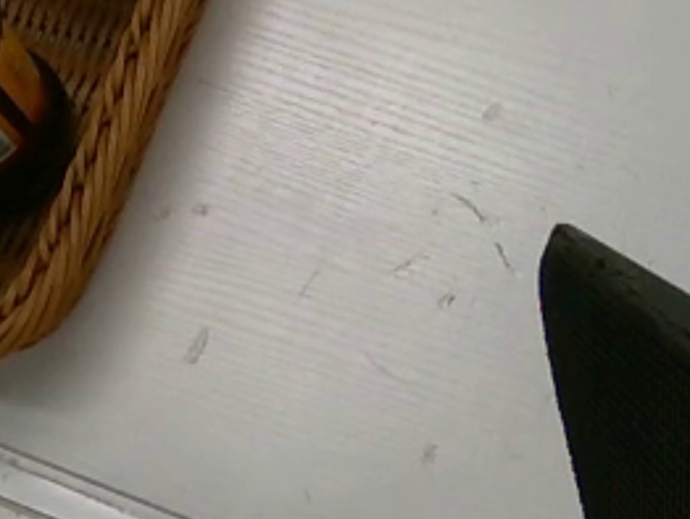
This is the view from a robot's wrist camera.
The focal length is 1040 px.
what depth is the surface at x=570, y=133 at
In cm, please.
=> 40cm
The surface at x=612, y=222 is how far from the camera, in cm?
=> 40cm
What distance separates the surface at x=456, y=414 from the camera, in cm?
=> 38cm
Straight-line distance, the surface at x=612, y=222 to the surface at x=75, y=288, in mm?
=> 200mm
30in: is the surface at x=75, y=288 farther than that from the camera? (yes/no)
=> no
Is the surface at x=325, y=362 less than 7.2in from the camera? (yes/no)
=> no
